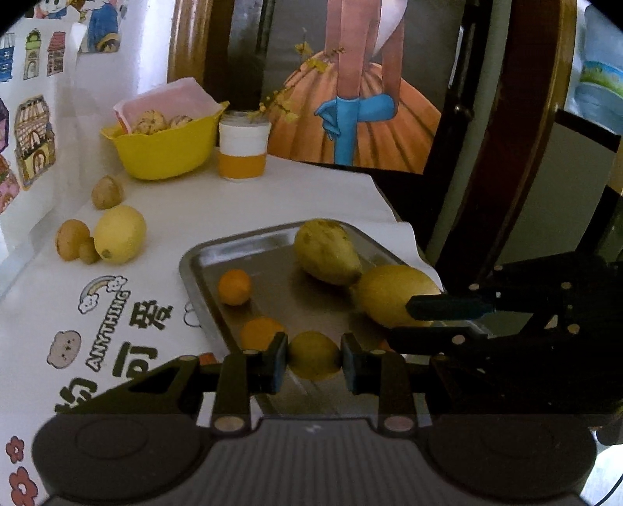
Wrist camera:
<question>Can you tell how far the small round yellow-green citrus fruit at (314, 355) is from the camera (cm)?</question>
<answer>13.4 cm.</answer>
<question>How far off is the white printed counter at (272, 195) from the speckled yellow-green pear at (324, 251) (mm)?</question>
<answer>203 mm.</answer>
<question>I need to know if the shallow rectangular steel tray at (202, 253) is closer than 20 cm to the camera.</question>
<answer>No.</answer>
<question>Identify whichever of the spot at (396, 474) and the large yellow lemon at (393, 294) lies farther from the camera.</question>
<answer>The large yellow lemon at (393, 294).</answer>
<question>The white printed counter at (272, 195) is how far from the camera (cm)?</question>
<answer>41.1 cm.</answer>
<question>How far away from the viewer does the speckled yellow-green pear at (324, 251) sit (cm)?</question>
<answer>24.5 cm.</answer>
